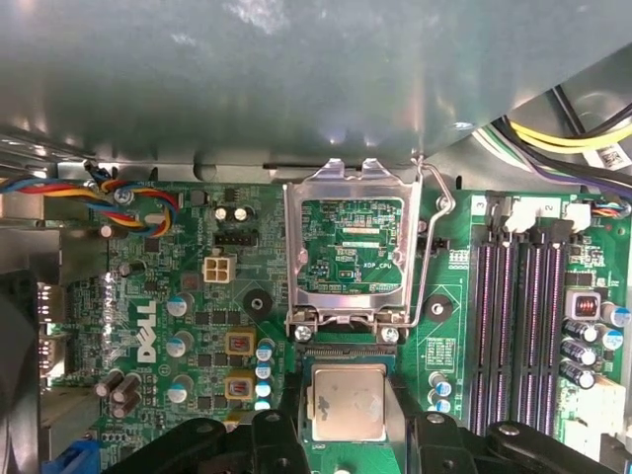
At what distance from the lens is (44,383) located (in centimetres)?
15.8

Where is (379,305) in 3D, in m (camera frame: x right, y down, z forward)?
(0.026, 0.026, 0.159)

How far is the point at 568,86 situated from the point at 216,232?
164 mm

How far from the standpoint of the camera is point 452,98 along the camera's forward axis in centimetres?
7.2

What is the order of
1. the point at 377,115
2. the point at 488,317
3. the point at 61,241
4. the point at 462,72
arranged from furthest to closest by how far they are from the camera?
the point at 488,317 → the point at 61,241 → the point at 377,115 → the point at 462,72

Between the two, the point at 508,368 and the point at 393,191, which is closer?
the point at 393,191

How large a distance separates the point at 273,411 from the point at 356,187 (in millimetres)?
78

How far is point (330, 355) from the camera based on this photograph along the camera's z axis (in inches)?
6.24

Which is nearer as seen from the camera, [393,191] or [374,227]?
[393,191]

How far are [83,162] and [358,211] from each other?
0.379 ft

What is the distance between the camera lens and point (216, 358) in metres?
0.163

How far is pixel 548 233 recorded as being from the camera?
142mm

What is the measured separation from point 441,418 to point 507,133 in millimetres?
101

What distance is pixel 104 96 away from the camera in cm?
7.6

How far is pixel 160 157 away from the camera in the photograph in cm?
15.1

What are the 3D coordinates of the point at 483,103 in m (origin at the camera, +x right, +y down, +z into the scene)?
(0.032, -0.027, 0.074)

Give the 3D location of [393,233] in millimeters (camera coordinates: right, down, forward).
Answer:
(32, -4, 161)

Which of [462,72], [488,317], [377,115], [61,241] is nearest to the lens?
[462,72]

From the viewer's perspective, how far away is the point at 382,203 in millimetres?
160

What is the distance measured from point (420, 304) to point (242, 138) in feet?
0.303

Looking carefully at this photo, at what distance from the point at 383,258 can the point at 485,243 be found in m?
0.041

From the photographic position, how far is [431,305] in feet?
0.534
